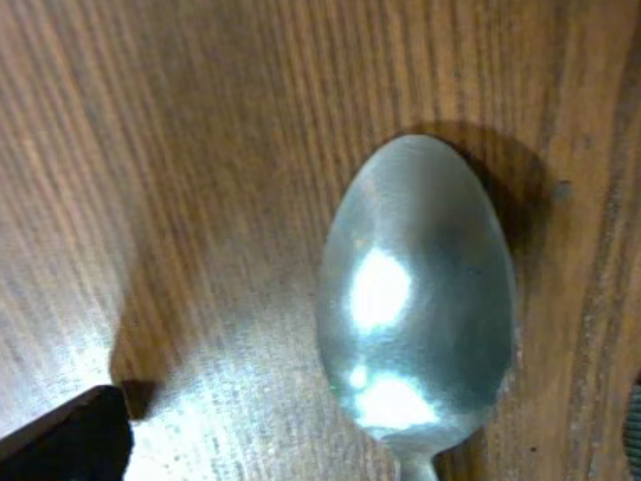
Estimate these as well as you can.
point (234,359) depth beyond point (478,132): 2.4 cm
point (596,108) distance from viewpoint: 6.9 cm
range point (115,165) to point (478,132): 5.2 cm
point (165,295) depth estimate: 9.2 cm
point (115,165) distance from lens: 8.2 cm
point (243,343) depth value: 9.5 cm
